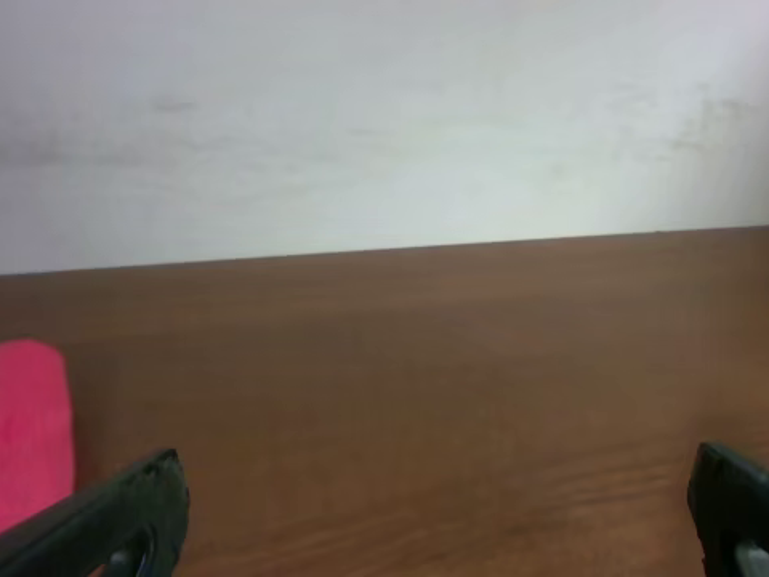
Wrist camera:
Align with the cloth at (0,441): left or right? left
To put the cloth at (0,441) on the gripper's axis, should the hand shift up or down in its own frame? down
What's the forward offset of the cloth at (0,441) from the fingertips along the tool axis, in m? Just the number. 0.150
